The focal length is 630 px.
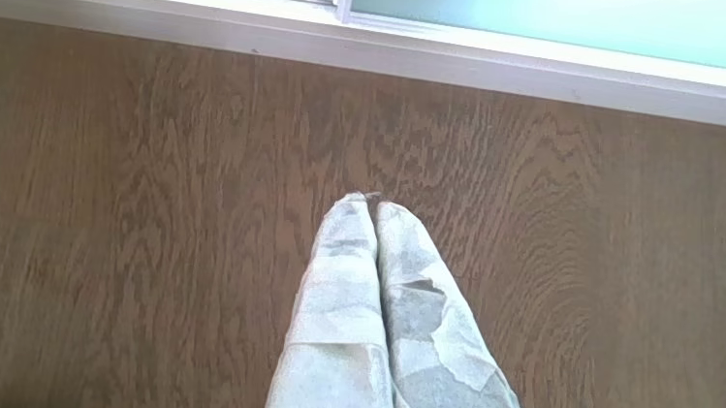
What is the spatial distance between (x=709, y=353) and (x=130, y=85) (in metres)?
0.668

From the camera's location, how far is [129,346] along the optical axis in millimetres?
591

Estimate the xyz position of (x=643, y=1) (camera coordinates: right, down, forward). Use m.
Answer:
(0.240, -0.173, 0.570)

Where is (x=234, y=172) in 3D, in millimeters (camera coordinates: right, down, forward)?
(-135, -32, 650)

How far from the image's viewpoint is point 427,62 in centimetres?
67.8

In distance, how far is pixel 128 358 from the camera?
1.928 ft

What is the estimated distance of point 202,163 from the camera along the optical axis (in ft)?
2.125

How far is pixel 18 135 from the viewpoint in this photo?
0.631 metres

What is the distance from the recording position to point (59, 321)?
588 millimetres

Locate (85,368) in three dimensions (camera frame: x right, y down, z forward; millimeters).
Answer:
(-271, 161, 580)

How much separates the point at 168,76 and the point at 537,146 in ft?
1.327

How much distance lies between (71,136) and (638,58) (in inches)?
22.94

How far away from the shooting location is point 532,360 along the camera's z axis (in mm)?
635

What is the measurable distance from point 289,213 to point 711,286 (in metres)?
0.450

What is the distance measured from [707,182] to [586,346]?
22.8 centimetres

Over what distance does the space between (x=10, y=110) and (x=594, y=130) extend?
62.7 cm

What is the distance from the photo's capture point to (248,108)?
66.9 cm

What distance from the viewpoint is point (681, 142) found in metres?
0.714
